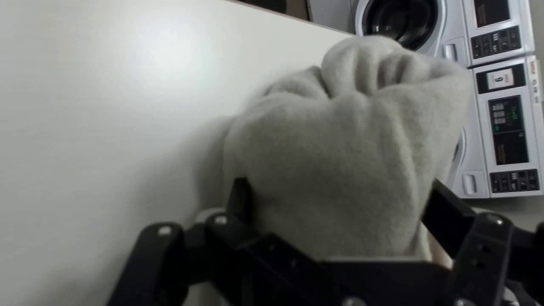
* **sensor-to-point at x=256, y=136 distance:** 0.15 metres
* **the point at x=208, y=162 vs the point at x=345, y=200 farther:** the point at x=208, y=162
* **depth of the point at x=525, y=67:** 1.59 metres
